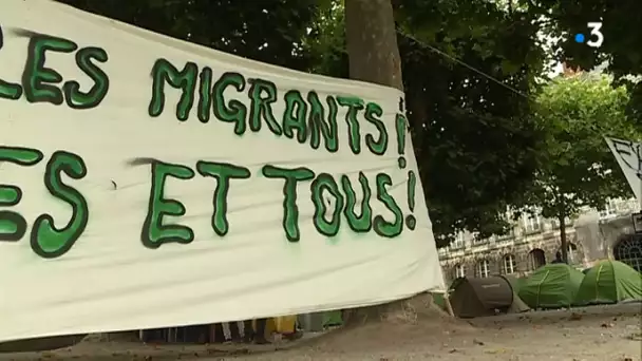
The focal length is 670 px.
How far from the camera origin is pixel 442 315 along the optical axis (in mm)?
6637

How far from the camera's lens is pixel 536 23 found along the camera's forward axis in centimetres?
979

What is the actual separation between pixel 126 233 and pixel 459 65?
937cm

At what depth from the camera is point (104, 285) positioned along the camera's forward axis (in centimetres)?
390

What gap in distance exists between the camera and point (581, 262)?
33.5 metres

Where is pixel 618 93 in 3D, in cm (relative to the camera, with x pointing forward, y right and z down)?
(1738, 773, -226)

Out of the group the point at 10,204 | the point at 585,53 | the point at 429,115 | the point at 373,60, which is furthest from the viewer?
the point at 429,115

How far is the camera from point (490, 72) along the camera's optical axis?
12258mm

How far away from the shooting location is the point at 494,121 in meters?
12.1

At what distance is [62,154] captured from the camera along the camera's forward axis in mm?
3920

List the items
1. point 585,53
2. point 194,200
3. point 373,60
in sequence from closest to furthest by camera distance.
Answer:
point 194,200 < point 373,60 < point 585,53

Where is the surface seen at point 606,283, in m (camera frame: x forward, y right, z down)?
(15.98, 6.83, 2.46)

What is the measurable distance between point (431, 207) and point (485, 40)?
3.06 metres

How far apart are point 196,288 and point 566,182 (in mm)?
16735

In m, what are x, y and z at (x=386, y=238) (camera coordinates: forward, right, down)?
(5.55, 0.55, 0.48)

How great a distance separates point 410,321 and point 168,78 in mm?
3231

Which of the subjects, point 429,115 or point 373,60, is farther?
point 429,115

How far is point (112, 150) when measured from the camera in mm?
4137

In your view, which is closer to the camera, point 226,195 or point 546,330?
point 226,195

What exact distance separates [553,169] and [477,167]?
599 centimetres

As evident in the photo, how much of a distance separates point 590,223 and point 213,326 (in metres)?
25.9

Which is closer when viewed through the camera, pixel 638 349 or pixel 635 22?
pixel 638 349

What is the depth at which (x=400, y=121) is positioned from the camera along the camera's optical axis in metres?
6.20
